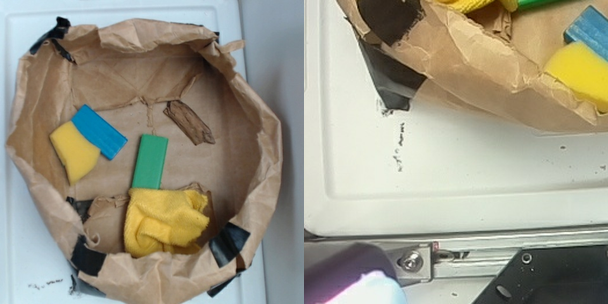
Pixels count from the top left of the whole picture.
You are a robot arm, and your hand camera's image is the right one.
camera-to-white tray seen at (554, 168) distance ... 11 inches
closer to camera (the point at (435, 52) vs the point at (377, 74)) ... The point at (435, 52)
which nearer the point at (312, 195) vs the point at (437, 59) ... The point at (437, 59)
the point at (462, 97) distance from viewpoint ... 8 inches
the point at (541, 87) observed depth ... 6 inches
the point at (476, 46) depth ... 7 inches
